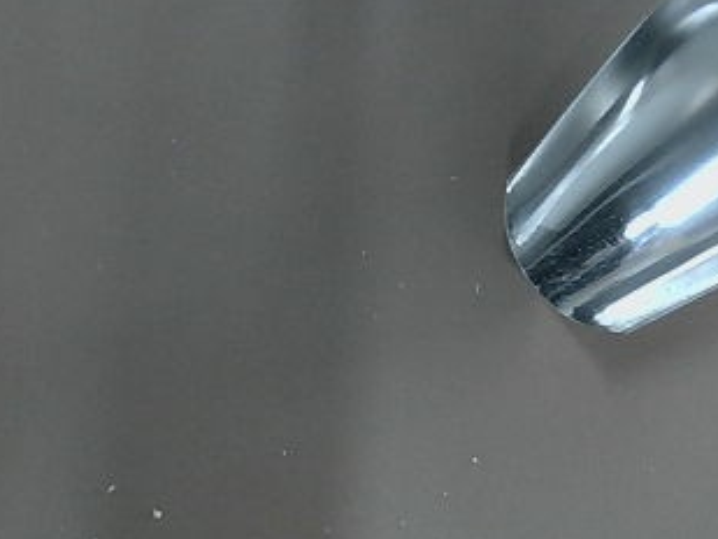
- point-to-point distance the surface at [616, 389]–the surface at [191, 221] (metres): 0.169
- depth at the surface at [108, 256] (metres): 0.410
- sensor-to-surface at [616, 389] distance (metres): 0.386
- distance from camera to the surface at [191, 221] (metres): 0.408
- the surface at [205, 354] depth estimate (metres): 0.403
